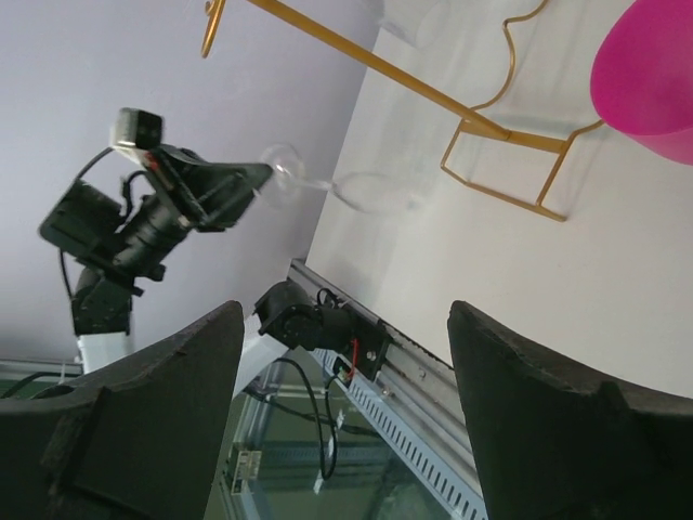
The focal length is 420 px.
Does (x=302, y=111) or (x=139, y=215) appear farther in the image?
(x=302, y=111)

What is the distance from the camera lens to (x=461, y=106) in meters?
0.390

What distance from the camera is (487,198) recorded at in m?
0.487

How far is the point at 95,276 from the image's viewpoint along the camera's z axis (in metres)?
0.459

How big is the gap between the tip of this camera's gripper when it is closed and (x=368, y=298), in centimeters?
50.3

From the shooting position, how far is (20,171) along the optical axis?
68.4 centimetres

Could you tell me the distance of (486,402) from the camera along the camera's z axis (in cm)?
10.8

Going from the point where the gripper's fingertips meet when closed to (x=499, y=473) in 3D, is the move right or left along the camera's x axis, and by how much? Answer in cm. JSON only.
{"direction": "right", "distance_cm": 3.7}

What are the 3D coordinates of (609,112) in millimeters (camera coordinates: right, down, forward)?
(134, -76, 216)

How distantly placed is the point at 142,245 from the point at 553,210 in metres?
0.427

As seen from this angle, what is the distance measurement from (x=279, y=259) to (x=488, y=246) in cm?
55.1

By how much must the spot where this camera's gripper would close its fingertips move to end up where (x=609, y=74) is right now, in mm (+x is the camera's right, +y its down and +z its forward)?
(138, -114, 70)

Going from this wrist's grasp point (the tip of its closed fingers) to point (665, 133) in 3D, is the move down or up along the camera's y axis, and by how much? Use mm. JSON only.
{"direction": "up", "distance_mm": 72}

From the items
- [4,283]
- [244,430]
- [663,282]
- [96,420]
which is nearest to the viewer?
[96,420]

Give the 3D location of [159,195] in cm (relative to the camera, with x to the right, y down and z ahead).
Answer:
(-19.3, -6.5, 42.7)

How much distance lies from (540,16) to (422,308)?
367mm

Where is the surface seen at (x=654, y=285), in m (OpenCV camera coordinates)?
(0.234, 0.020, 0.322)

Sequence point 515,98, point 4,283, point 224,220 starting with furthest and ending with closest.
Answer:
point 4,283 → point 515,98 → point 224,220

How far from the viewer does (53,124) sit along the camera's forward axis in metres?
0.687

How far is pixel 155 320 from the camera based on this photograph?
0.846 m

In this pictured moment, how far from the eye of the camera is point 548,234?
1.346 feet

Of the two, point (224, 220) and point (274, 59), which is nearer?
point (224, 220)

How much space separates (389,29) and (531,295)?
573 mm

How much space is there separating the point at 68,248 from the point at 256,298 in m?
0.509

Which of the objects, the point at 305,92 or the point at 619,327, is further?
the point at 305,92

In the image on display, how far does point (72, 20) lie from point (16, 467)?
32.85 inches

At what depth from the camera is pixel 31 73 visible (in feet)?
2.159
